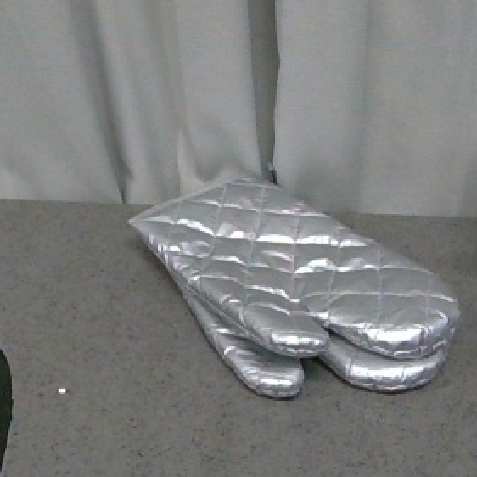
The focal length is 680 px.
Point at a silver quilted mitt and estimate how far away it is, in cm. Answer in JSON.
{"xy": [277, 275], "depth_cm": 53.5}
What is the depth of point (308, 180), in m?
0.659
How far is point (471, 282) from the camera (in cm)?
59.3
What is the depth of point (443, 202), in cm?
67.5
